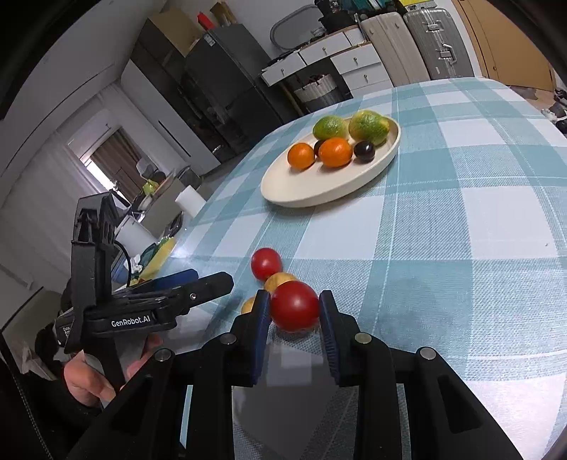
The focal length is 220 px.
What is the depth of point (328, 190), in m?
0.201
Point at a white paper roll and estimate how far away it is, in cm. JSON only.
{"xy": [190, 200], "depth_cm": 65.2}
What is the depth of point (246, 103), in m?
1.794
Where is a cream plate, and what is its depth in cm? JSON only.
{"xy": [284, 185], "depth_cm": 31.1}
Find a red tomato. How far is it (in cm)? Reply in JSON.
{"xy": [294, 304], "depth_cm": 11.8}
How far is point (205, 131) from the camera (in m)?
2.470
